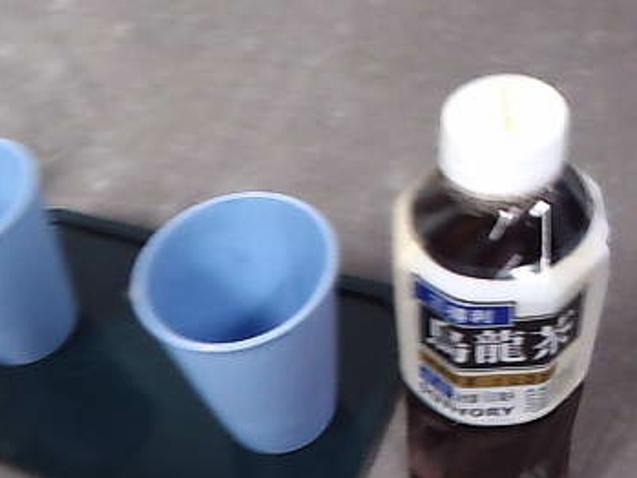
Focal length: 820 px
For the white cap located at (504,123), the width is 1.2 in.
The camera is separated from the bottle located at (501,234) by 8.9 in.
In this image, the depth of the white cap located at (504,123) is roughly 8.4 in.
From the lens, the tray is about 16.7 in away.
